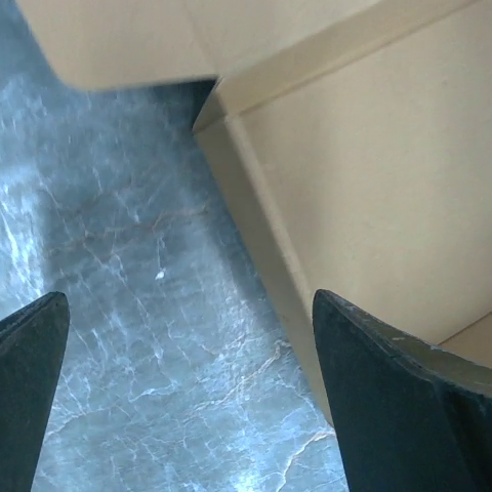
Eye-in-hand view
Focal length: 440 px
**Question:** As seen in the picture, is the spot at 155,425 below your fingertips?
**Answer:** Yes.

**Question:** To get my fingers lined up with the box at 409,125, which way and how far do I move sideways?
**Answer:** It's 12.5 cm right.

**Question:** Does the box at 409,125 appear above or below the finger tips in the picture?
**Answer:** The box at 409,125 appears above the finger tips in the picture.

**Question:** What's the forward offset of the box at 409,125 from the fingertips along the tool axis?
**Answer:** I'd say 13.2 cm.

